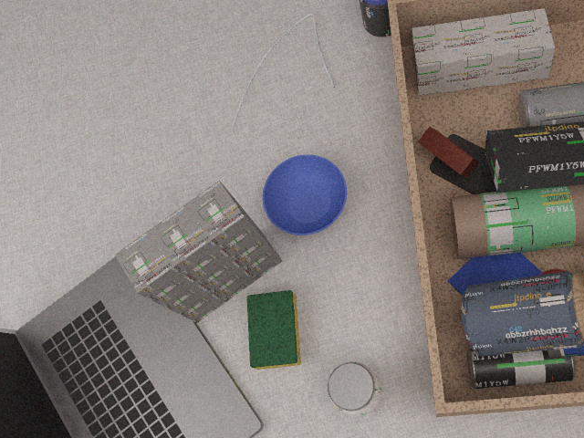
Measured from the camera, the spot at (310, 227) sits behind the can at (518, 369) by sixteen centimetres.
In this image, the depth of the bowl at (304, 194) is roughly one hundred five centimetres.
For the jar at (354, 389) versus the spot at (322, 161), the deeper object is the spot at (322, 161).
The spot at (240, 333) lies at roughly one hundred centimetres from the camera.
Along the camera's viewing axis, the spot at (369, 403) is eighty-six centimetres out.
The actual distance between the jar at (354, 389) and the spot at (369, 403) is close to three centimetres.
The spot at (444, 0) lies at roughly ninety-nine centimetres from the camera.
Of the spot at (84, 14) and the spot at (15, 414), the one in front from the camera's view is the spot at (15, 414).
